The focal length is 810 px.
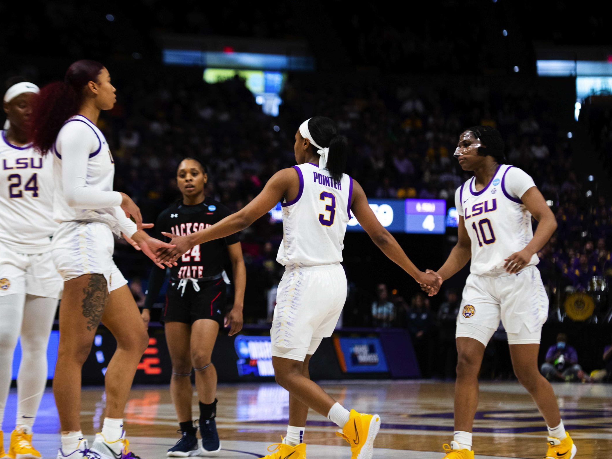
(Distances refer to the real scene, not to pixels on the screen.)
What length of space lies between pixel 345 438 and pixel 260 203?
1.44 m

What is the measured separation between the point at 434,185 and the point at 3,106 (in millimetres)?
17311

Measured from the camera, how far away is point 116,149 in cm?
2215

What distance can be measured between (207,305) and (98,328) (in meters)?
8.23

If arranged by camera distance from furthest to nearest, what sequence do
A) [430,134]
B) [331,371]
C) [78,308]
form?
[430,134] > [331,371] > [78,308]

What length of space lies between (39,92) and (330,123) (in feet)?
5.76

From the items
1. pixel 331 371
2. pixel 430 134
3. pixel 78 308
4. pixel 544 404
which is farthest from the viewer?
pixel 430 134

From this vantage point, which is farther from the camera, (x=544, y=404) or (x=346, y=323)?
(x=346, y=323)

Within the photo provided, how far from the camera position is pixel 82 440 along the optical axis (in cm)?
436

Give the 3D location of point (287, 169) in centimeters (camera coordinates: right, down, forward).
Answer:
(-12, -37, 501)

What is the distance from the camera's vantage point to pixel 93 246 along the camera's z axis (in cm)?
441

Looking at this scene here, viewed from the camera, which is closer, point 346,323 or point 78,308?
point 78,308

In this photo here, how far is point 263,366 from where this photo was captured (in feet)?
50.5

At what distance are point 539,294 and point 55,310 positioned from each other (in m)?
3.29

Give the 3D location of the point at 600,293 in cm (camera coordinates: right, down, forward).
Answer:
(632, 137, 1751)

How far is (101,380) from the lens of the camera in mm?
12988

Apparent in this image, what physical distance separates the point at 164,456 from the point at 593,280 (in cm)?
1406

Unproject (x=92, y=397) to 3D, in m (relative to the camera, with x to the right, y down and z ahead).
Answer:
(-2.87, 2.26, 10.82)

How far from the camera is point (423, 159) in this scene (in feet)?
79.0

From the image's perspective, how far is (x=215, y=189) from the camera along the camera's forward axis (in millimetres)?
21015

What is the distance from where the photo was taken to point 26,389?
5182 mm

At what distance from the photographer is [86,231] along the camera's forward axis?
14.5 feet

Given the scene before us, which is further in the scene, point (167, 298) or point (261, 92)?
point (261, 92)
